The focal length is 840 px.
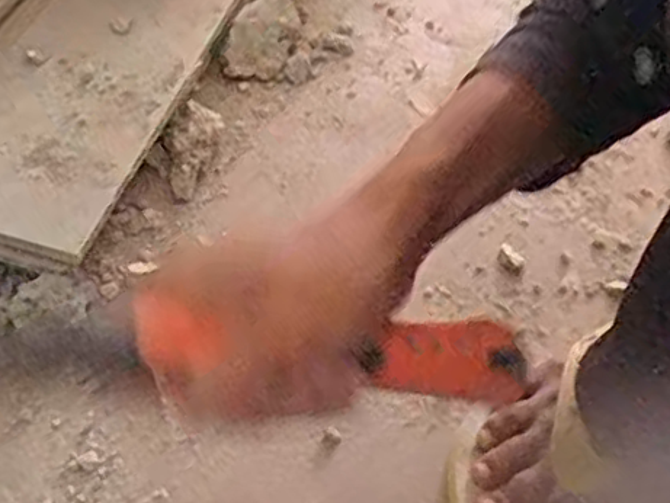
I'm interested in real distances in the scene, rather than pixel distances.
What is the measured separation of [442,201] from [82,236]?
0.719 ft

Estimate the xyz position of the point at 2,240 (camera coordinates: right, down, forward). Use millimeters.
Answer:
(-188, -6, 460)

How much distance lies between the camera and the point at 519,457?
0.44 m

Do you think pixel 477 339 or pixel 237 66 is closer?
pixel 477 339

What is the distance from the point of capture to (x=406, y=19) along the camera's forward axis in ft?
2.26

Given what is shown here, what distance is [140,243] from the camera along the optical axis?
51.9cm

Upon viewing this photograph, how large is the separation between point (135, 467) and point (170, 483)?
0.02m

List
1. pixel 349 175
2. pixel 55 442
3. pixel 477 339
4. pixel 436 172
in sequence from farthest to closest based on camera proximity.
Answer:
pixel 349 175, pixel 477 339, pixel 55 442, pixel 436 172

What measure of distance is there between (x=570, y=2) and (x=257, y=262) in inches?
6.88

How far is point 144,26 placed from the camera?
1.892 feet

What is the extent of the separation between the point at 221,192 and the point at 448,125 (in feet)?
0.80

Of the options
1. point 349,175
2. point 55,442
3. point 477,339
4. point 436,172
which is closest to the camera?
point 436,172

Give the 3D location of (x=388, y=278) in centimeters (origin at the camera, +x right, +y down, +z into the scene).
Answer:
(1.9, 1.0, 31.4)

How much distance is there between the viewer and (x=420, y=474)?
1.511 ft

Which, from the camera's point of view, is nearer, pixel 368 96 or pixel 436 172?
pixel 436 172

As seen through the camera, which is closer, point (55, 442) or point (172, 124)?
point (55, 442)

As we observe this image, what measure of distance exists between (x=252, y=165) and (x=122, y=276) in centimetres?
12.6

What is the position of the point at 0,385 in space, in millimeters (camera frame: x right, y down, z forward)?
(-183, 74, 445)

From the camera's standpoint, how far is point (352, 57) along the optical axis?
0.65m

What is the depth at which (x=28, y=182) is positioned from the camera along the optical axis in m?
0.48

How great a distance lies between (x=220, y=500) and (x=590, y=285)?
0.27 m

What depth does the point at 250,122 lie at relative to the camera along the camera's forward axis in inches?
23.33

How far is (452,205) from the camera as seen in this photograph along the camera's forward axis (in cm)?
33.9
